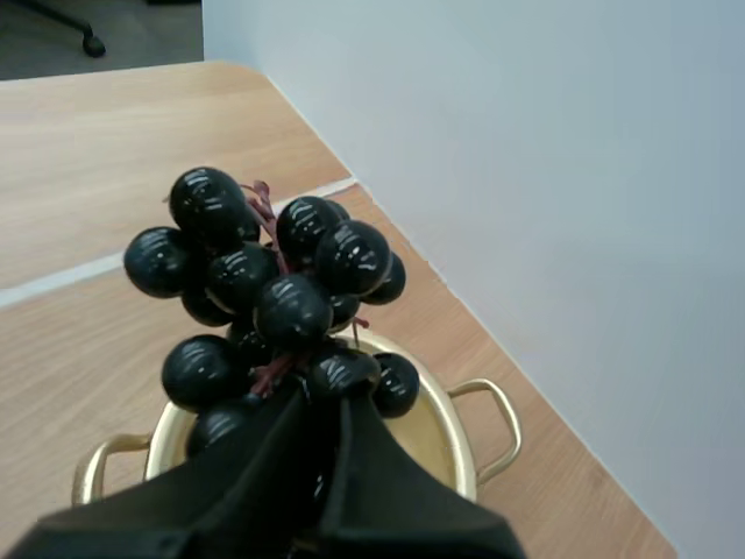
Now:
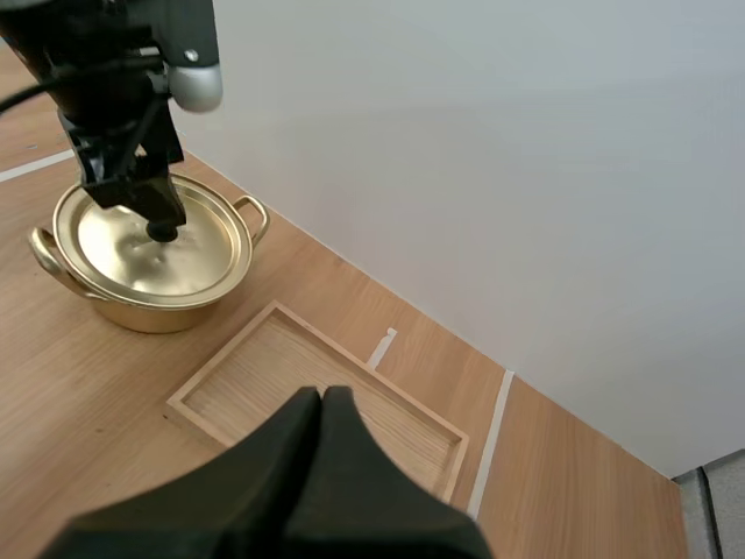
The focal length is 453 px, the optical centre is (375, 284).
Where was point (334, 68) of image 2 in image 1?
out of view
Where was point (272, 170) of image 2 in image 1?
[525, 301]
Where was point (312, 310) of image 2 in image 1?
out of view
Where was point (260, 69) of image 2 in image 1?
[561, 144]
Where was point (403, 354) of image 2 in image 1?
out of view
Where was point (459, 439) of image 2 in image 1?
out of view
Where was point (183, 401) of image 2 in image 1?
out of view
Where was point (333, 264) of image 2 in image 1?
[588, 481]
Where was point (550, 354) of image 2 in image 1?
out of view
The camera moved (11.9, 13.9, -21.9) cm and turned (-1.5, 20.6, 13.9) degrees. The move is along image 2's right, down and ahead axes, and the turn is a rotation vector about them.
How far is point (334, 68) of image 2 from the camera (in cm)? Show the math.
Same point in image 1: out of view, so can't triangulate
Depth by eye ≈ 47.6 cm
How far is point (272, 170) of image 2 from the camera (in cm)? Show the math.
Same point in image 1: (525, 301)
Lens distortion: small
Corrected for the turn = (525, 301) rotated by (1.5, -20.6, -13.9) degrees = (357, 273)
Shift in y = 273 − 170 = 103 px
Pixels from centre = 273 − 284 = -11 px
Depth = (focal length × move down − pixels from centre × move ahead) ÷ shift = (453 × 13.9 − (-11) × (-21.9)) ÷ 103 = (6296.7 − 240.9) ÷ 103 = 6055.8 ÷ 103 = 58.8 cm
